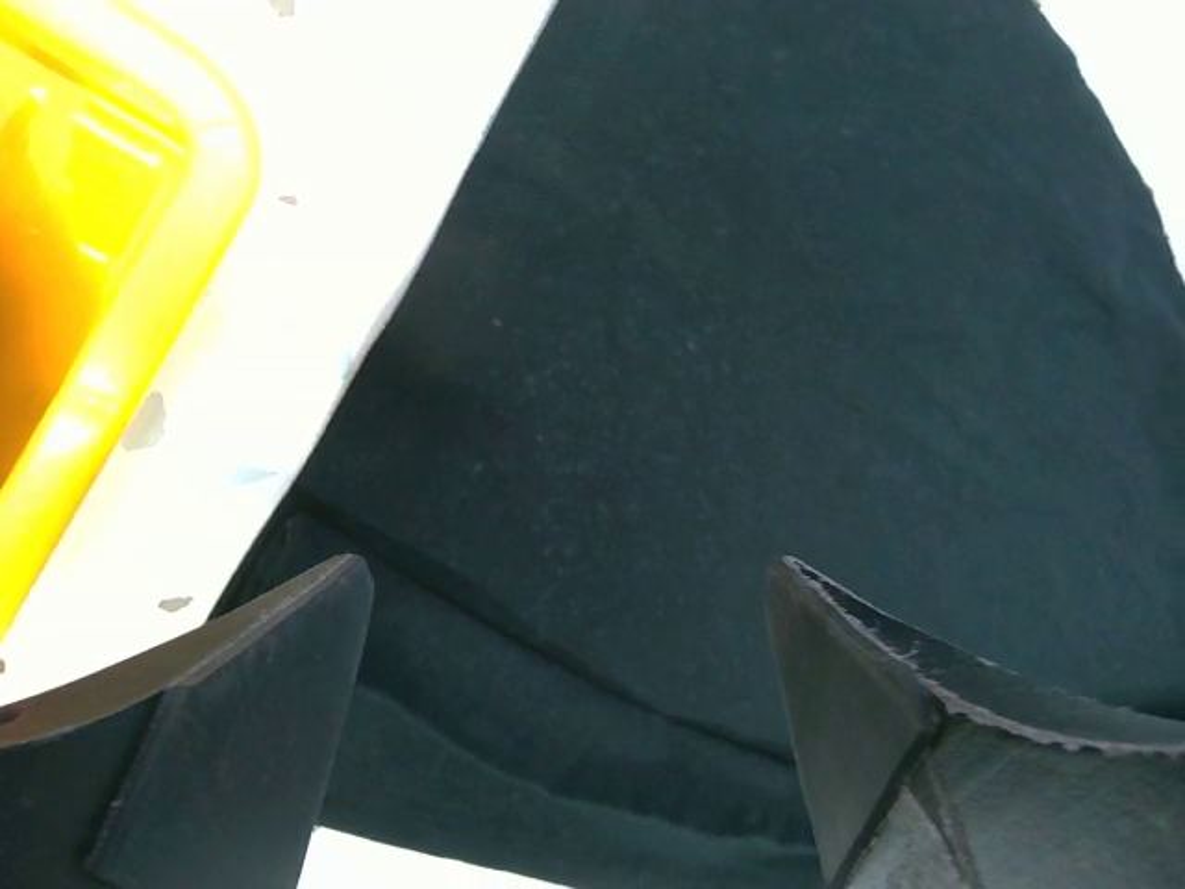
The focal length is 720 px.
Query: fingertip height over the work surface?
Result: 84 millimeters
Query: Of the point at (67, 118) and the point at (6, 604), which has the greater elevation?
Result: the point at (6, 604)
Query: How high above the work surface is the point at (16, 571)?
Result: 63 millimeters
